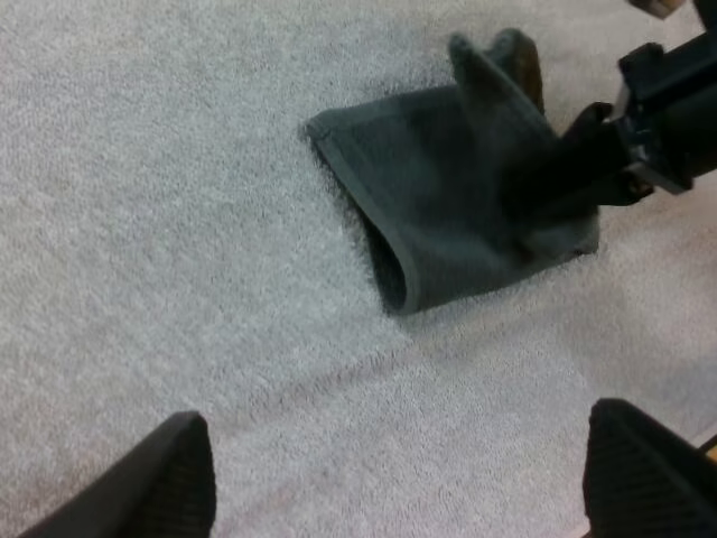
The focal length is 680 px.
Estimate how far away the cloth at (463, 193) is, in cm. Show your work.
Real size ≈ 13.4 cm
Edges: (422, 90), (500, 287)
Size in the image = √((500 − 422)² + (287 − 90)²) = 212 px
Depth = focal length × real size ÷ size in the image = 680 × 13.4 ÷ 212 = 43.0 cm
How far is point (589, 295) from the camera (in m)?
0.454
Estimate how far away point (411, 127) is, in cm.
42.2
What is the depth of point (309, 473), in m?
0.336
